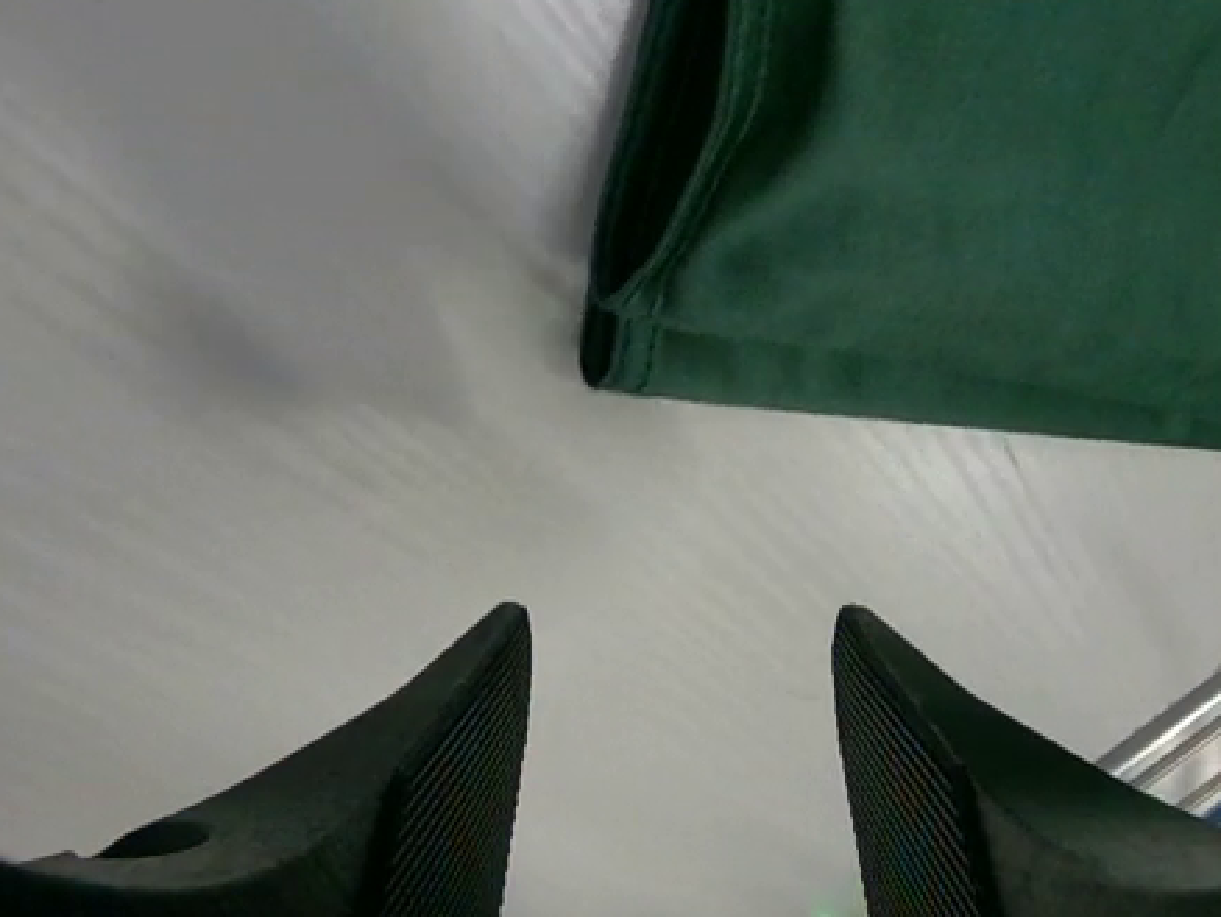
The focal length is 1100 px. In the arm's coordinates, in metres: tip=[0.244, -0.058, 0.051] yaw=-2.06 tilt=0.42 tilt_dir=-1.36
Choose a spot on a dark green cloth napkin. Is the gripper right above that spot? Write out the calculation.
Dark green cloth napkin: pixel (1141, 132)
Spot straight below the gripper: (598, 472)
Gap right in the image ≈ 0.090 m
Gap up in the image ≈ 0.050 m
Image right, in the arm's axes = (cos(yaw), sin(yaw)) = (cos(-2.06), sin(-2.06)) = (-0.470, -0.883)
Image up, in the arm's axes = (-sin(yaw), cos(yaw)) = (0.883, -0.470)
Move = gap right × image right + gap up × image up = 0.090 × (-0.470, -0.883) + 0.050 × (0.883, -0.470) = (0.002, -0.103) m
New position = tip + move = (0.244, -0.058) + (0.002, -0.103) = (0.246, -0.161) m
Distance to move = √(0.002² + (-0.103)²) = 0.103 m
Lined up (within 0.02 m)? 0.103 ≥ 0.02, so no
